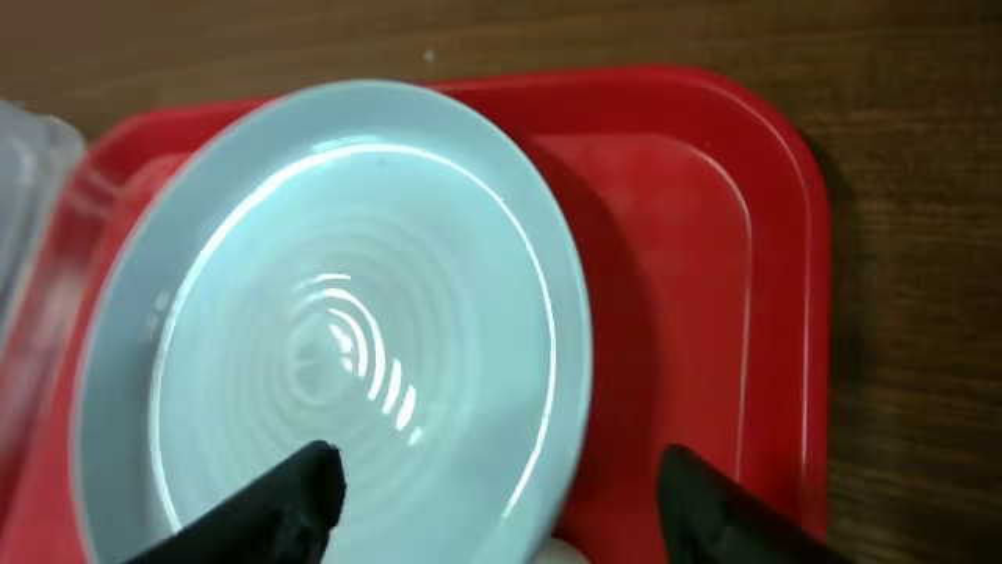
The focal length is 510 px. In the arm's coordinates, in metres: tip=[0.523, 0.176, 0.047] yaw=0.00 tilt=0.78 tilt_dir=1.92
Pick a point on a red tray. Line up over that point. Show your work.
Red tray: pixel (674, 162)
Going straight down, the gripper lands at: (543, 459)
Error right in the image ≈ 0.039 m
Error up in the image ≈ 0.083 m
Image right, in the arm's axes = (cos(yaw), sin(yaw)) = (cos(0.00), sin(0.00)) = (1.000, 0.000)
Image up, in the arm's axes = (-sin(yaw), cos(yaw)) = (0.000, 1.000)
Move = error right × image right + error up × image up = 0.039 × (1.000, 0.000) + 0.083 × (0.000, 1.000) = (0.039, 0.083) m
Target = tip + move = (0.523, 0.176) + (0.039, 0.083) = (0.562, 0.259) m
Distance to move = √(0.039² + 0.083²) = 0.092 m
Lined up already (within 0.02 m)? 0.092 ≥ 0.02, so no
